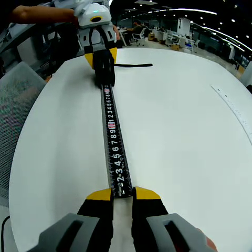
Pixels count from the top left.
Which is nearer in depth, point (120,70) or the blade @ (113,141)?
blade @ (113,141)
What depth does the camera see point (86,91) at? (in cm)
25.3
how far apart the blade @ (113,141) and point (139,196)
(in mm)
87
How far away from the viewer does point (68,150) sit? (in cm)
15.6
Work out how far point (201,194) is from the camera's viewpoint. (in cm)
11.0
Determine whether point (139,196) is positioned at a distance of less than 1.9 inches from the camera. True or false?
False
